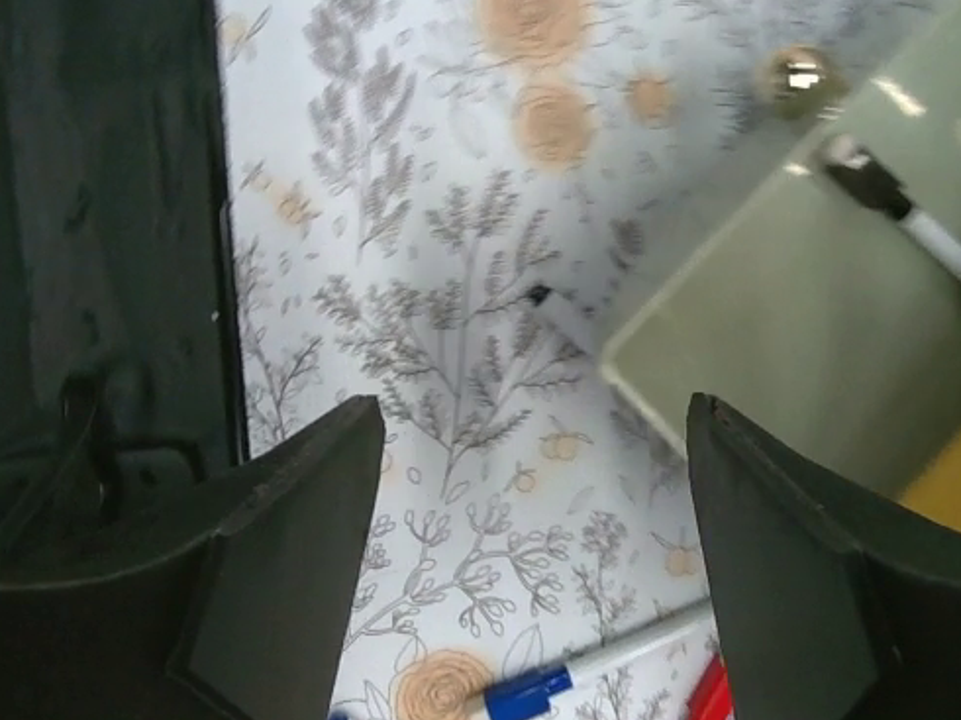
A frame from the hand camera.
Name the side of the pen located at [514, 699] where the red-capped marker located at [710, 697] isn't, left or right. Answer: left
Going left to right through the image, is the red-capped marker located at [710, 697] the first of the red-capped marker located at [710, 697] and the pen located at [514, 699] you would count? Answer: no
